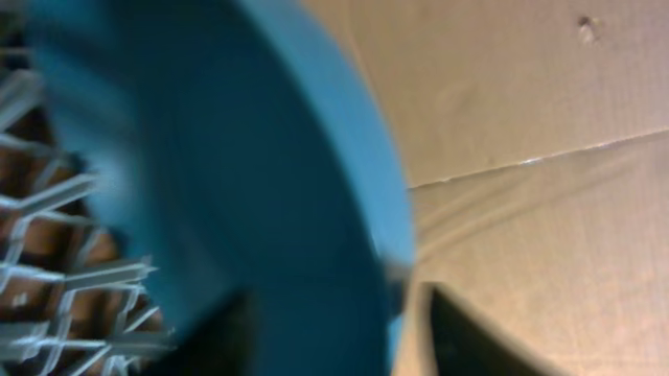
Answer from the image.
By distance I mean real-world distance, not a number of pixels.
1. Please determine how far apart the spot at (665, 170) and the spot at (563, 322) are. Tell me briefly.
21.0 cm
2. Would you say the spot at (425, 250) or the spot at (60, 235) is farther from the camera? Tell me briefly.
The spot at (425, 250), I'd say.
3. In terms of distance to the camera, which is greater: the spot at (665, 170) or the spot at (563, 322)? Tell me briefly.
Probably the spot at (563, 322).
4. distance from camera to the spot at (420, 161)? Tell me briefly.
The camera is 39.6 cm from the spot at (420, 161).
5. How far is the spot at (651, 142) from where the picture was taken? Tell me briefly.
30.9 cm.
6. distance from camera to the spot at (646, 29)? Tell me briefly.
About 28.0 cm.
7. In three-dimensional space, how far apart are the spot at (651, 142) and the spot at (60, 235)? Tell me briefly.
About 48.3 cm apart.
